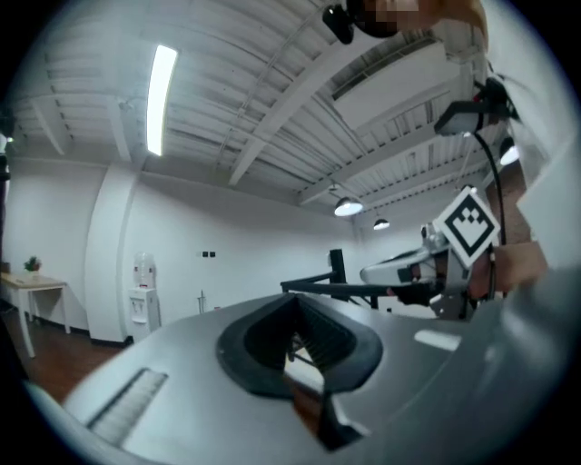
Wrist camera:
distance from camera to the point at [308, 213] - 3.8 metres.
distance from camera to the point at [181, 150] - 1.6 metres.
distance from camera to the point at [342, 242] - 4.8 metres.
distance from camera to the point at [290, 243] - 3.1 metres.
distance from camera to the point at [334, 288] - 0.9 metres.
